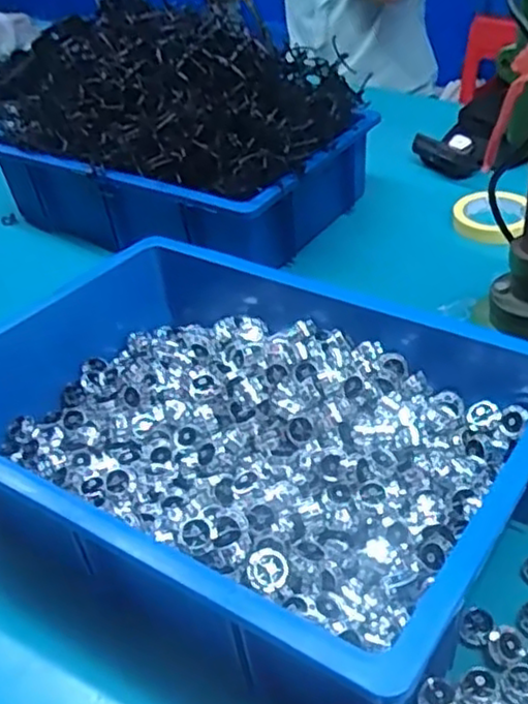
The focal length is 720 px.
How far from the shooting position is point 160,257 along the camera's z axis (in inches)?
28.94

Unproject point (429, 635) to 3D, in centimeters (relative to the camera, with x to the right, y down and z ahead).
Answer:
(8.4, 14.2, 34.9)

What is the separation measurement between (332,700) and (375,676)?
0.11 metres

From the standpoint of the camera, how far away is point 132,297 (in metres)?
0.77

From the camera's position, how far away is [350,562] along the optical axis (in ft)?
1.57

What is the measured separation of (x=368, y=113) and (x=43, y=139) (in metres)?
0.43

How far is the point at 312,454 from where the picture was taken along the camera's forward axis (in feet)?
1.71

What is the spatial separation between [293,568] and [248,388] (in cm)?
17.3

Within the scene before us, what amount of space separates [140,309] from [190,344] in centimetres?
13.1

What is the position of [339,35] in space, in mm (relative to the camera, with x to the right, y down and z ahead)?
(172, -683, 1598)

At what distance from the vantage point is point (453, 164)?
1027 mm

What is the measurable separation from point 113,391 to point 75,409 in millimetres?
39

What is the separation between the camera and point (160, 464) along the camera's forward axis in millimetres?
578

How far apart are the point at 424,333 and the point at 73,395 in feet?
1.06

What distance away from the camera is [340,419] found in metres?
0.53

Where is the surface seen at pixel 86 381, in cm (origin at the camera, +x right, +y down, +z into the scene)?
(-15.9, 3.0, 68.0)

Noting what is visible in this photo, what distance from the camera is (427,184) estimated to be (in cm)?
102.9

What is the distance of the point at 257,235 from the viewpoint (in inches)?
32.11
